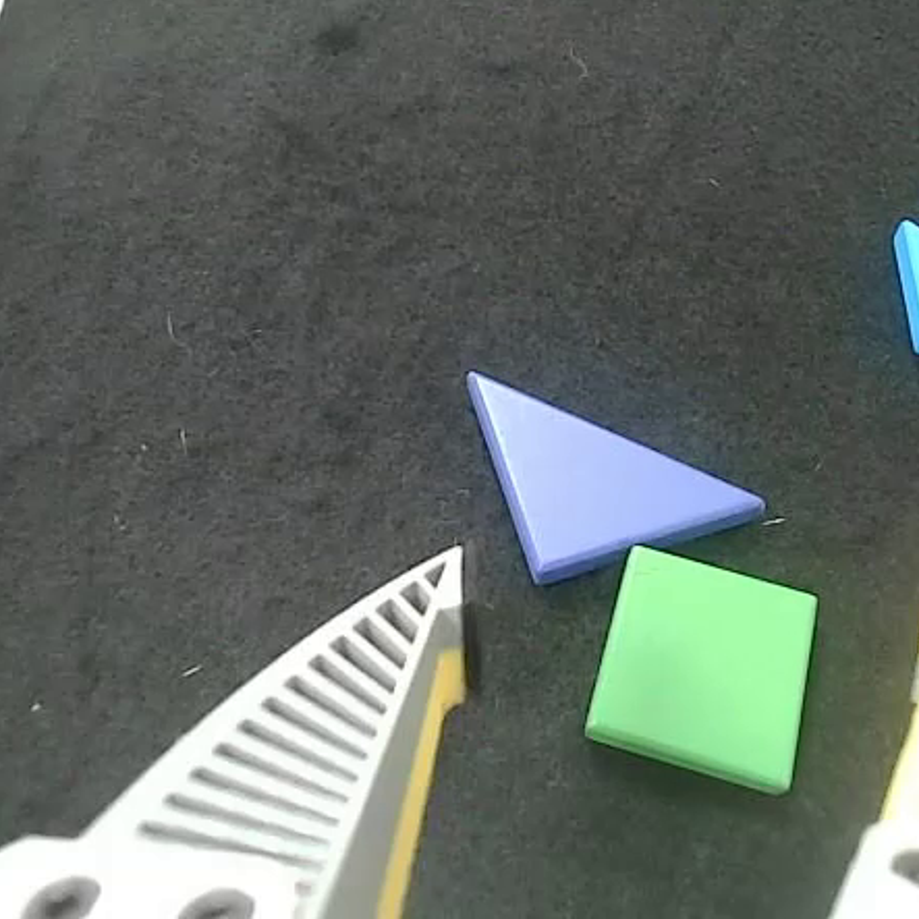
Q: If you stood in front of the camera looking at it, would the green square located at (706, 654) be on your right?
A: no
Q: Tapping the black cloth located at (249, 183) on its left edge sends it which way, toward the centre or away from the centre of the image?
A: toward the centre
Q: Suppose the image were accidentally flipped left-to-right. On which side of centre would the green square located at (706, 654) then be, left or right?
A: left
